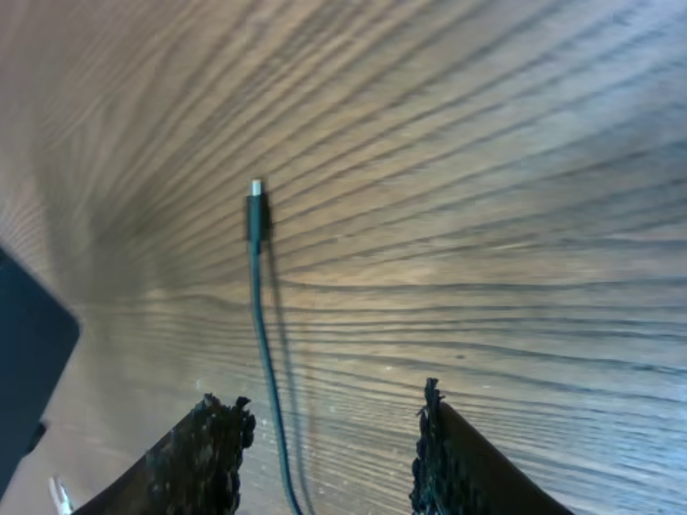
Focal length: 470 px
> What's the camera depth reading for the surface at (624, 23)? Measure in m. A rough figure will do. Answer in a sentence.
It's roughly 0.11m from the lens.
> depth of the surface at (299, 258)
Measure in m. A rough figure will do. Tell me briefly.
Somewhere near 0.20m.
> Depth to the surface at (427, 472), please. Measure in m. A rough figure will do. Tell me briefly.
Looks like 0.09m.
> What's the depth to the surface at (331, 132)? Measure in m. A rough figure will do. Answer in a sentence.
I'd say 0.17m.
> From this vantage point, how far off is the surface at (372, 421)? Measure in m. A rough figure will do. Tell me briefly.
Estimated at 0.21m.
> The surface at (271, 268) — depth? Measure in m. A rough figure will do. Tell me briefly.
Around 0.22m.
